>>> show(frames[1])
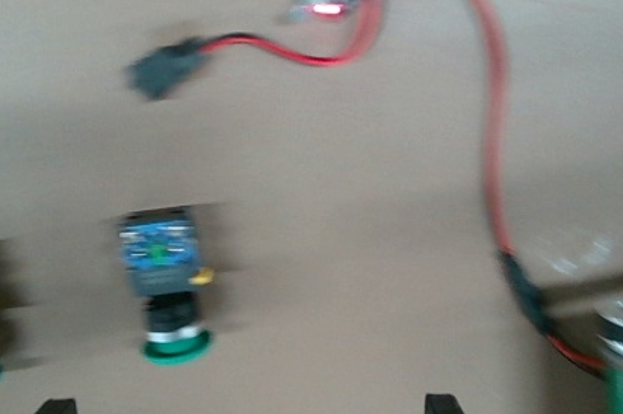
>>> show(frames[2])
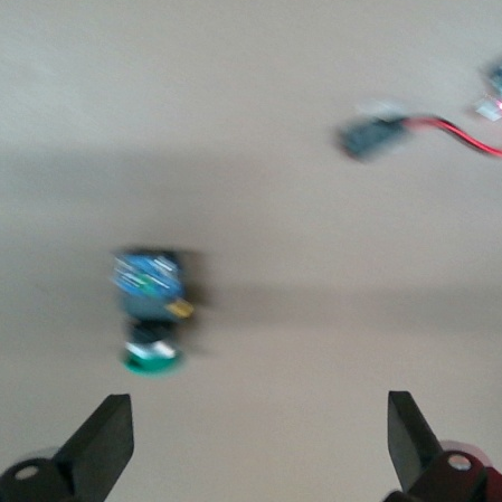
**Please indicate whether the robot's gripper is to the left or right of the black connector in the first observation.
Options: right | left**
right

